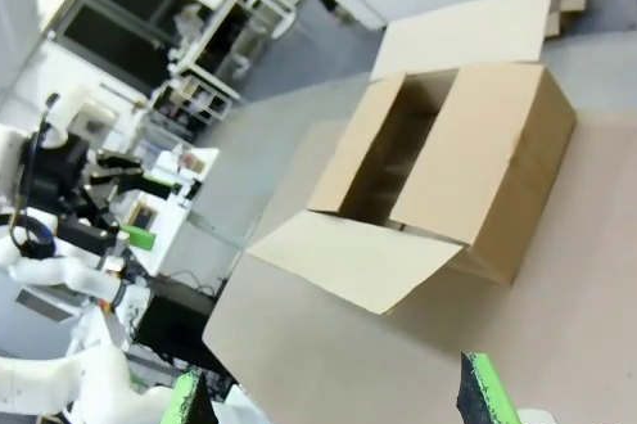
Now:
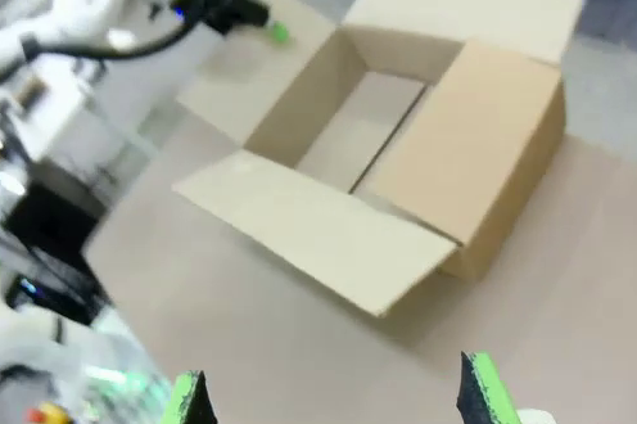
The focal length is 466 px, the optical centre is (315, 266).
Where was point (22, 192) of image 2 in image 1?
[146, 305]
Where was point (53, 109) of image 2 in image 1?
[161, 230]
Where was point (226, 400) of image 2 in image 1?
out of view
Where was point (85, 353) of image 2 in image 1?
hidden
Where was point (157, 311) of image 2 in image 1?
[264, 371]
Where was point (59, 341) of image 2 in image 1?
hidden
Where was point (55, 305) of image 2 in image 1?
hidden
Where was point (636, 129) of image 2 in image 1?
out of view
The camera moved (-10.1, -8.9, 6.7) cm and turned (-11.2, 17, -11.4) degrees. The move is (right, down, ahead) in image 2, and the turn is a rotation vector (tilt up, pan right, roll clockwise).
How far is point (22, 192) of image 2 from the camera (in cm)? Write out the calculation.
Match in image 1: (146, 305)
Lens distortion: too large to triangulate
Depth by eye ≈ 151.1 cm
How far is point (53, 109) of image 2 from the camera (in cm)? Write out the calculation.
Match in image 1: (161, 230)
Lens distortion: too large to triangulate
Depth by eye ≈ 157.1 cm
